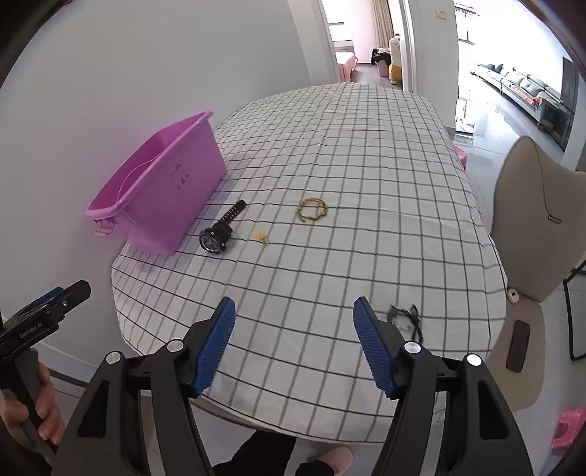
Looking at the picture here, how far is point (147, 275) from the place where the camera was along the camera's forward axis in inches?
16.96

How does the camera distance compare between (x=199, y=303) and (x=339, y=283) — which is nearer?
(x=339, y=283)

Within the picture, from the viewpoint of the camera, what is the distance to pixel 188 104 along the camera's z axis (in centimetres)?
65.4

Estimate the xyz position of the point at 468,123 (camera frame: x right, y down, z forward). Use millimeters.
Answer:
(2027, -1466, 1702)

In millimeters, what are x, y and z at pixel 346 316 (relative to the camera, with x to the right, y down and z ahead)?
(71, 91, 291)

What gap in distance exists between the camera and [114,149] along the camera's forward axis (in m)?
0.443

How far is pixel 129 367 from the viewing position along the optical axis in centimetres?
6.1

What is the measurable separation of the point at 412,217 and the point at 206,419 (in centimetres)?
122.2

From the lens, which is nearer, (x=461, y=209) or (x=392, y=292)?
(x=392, y=292)

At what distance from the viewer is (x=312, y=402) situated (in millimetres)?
235

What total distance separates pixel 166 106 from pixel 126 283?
0.594 m

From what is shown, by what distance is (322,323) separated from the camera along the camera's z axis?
0.294 meters

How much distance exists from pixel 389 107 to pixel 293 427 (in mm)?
899

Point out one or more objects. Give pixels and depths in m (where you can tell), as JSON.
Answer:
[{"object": "cord", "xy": [404, 316]}, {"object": "bench", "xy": [348, 146], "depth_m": 0.522}, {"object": "beige chair", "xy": [530, 227]}, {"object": "tub", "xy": [160, 186], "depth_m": 0.363}, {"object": "watch", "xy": [219, 230], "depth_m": 0.379}]

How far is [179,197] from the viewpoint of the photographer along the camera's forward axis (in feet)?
1.377

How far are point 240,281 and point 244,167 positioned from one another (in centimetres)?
34.6

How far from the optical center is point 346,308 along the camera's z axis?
298 millimetres

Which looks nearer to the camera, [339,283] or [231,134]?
[339,283]
